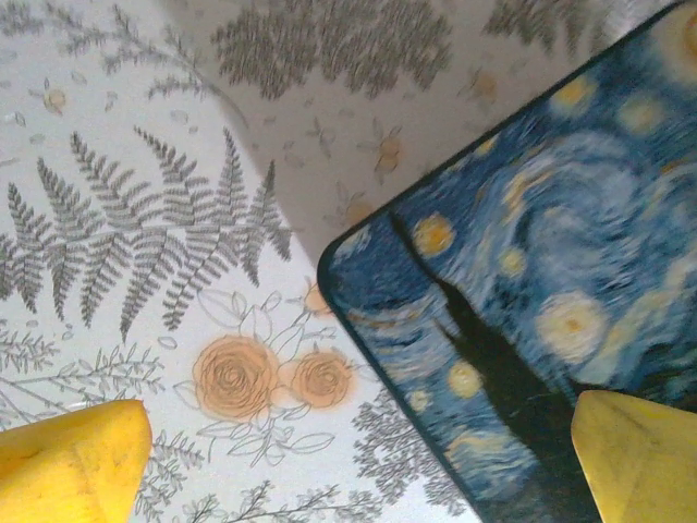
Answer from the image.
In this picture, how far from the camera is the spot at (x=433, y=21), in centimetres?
22.0 cm

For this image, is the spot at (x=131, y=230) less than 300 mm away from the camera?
yes

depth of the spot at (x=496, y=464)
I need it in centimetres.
13.5 cm

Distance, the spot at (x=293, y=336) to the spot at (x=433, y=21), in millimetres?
177 mm

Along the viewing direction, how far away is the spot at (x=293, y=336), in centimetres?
20.6 cm

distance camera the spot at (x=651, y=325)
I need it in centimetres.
14.1 cm

